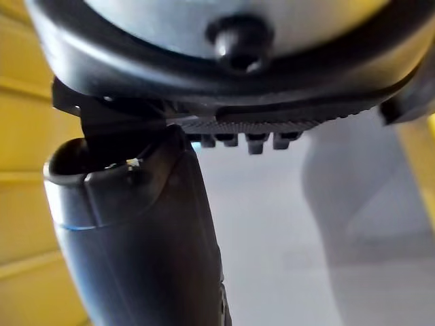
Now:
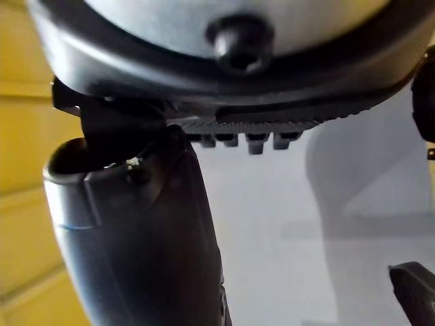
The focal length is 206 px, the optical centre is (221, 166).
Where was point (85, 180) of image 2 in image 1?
on the gripper
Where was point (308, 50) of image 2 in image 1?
on the gripper
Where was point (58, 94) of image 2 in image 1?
on the gripper
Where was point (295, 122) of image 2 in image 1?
on the gripper
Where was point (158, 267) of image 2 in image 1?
on the gripper
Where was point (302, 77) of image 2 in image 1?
on the gripper
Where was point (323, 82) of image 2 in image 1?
on the gripper
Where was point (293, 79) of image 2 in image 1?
on the gripper
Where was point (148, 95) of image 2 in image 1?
on the gripper
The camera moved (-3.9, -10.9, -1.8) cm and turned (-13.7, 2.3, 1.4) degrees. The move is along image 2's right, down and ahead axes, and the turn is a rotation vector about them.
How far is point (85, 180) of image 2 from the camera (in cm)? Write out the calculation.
In image 1: it moves with the camera, so can't triangulate
Estimated depth ≈ 5.5 cm
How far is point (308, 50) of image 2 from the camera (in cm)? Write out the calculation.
In image 1: it moves with the camera, so can't triangulate
Estimated depth ≈ 5.6 cm
